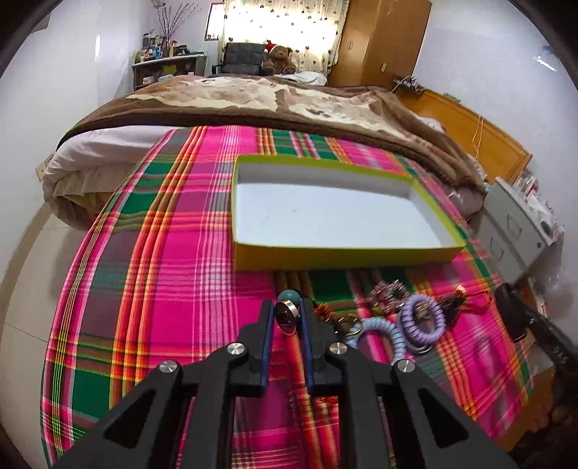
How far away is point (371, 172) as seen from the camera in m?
0.296

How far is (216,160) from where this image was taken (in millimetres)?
296

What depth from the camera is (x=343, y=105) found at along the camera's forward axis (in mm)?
1118

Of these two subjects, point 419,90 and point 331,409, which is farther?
point 419,90

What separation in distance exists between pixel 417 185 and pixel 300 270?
0.258 metres

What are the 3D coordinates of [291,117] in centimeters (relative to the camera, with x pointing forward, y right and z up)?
(52.5, 1.6, 35.4)

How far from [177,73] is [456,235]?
8.723 ft

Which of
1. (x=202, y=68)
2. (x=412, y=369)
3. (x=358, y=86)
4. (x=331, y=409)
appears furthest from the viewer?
(x=202, y=68)

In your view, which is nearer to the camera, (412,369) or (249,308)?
(412,369)

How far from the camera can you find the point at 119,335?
0.119 meters

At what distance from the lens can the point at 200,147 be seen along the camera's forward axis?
31.7 cm

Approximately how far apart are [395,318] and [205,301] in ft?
0.529

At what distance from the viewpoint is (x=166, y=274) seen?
16.3 centimetres

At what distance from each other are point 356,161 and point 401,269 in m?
0.245

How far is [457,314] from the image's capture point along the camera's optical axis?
0.568 ft

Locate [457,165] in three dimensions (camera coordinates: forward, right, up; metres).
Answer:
(0.676, 0.719, 0.350)

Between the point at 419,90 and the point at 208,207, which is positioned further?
the point at 419,90

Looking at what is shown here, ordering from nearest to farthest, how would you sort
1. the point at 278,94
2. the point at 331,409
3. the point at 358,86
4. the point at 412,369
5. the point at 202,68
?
the point at 412,369, the point at 331,409, the point at 278,94, the point at 358,86, the point at 202,68

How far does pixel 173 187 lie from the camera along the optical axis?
0.779 ft

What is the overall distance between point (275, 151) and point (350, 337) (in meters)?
0.302

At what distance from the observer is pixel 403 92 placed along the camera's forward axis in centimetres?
146.7

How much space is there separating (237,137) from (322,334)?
0.372 meters

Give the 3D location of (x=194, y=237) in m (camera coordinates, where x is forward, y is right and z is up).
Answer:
(0.194, -0.084, 0.010)
